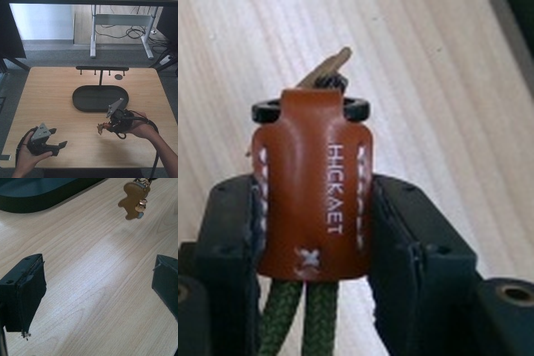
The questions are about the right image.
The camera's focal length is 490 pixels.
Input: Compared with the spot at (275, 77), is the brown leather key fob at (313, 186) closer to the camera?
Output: yep
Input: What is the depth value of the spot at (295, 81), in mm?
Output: roughly 208 mm
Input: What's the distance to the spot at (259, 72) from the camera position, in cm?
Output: roughly 20.5 cm
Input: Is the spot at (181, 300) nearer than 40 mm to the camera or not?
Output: nope
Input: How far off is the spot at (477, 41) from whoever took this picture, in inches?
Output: roughly 9.0 in
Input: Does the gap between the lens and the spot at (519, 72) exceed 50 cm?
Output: nope
